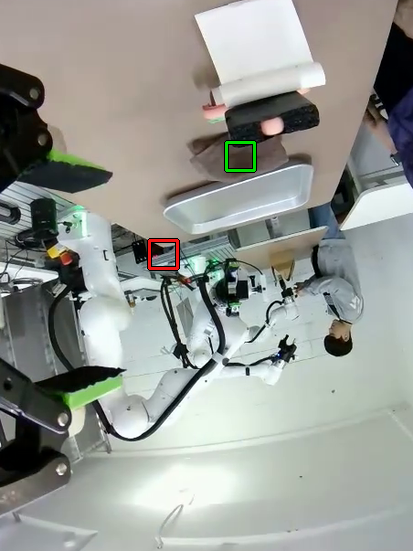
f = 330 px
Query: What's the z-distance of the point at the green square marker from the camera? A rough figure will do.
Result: It's 0.6 m away.
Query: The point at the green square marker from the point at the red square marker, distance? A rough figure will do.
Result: They're about 1.7 m apart.
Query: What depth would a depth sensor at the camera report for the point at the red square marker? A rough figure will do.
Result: Looks like 2.3 m.
